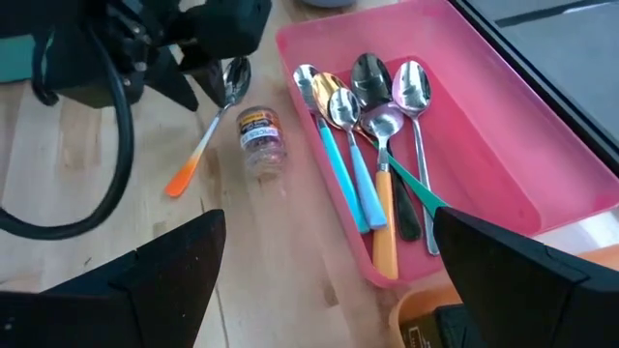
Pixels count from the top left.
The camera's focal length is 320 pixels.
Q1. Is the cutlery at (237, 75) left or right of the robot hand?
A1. Left.

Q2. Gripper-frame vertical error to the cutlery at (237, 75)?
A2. 0.034m up.

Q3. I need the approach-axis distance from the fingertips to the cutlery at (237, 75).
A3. ~0.255m.

